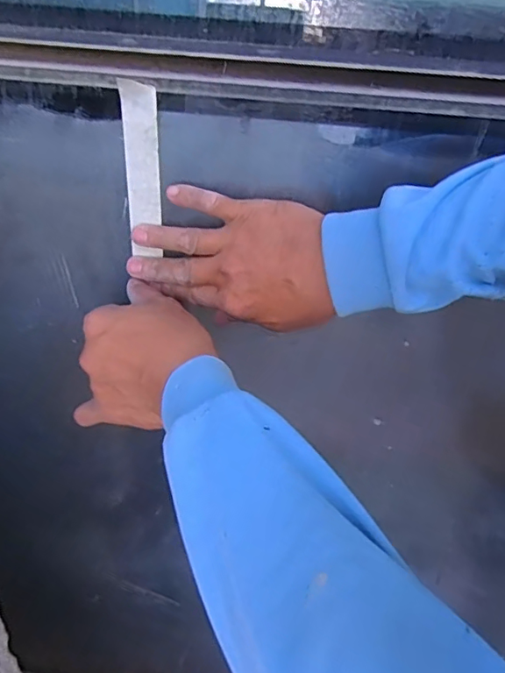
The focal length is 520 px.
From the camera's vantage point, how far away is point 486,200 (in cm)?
30.3

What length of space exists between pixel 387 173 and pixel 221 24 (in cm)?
14.6

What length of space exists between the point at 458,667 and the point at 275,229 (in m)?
0.26

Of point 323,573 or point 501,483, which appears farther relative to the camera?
point 501,483

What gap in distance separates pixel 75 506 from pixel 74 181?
0.38 metres

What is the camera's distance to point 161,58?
1.098ft

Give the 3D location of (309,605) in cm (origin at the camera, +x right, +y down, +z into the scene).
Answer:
(2.1, 9.8, 19.1)

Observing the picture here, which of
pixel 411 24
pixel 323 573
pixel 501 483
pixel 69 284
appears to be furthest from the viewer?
pixel 501 483

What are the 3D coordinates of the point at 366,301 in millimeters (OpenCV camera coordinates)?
(73, -23, 337)

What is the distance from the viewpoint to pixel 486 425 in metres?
0.48

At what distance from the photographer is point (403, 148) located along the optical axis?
35.6 cm

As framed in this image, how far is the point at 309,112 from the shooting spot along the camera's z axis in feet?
1.14

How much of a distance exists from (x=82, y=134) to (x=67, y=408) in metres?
0.27

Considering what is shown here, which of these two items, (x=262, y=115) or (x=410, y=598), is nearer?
(x=410, y=598)

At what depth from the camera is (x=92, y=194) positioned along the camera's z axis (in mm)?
394

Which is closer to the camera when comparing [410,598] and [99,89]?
[410,598]

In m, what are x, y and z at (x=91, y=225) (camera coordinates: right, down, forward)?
(-0.125, -0.086, 0.408)

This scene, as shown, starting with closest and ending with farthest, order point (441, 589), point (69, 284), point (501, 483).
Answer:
point (69, 284)
point (501, 483)
point (441, 589)

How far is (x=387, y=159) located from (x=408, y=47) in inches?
2.69

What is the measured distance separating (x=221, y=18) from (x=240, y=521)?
0.29 metres

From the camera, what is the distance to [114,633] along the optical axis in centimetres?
79.3

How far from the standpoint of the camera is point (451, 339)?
43.4 cm

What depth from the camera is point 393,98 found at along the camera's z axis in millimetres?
338
